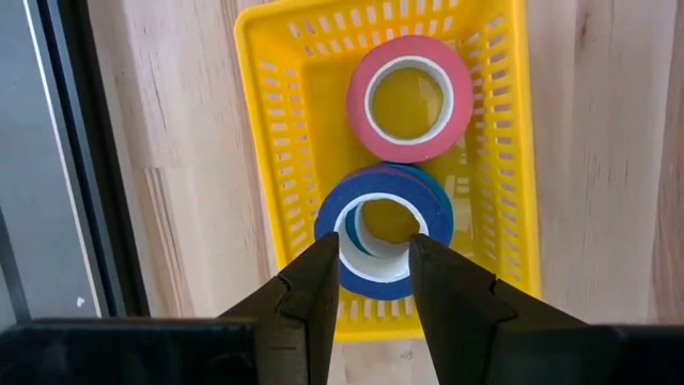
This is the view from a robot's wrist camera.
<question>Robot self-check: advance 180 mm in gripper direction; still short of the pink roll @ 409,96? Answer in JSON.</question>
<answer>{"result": false}</answer>
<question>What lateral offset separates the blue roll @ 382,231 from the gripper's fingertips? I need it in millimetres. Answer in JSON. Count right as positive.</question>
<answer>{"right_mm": 11}</answer>
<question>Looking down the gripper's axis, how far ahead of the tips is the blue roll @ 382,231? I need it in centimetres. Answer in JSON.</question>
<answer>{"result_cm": 8.5}</answer>
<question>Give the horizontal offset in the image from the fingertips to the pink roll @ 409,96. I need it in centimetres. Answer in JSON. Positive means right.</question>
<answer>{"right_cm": 2.5}</answer>
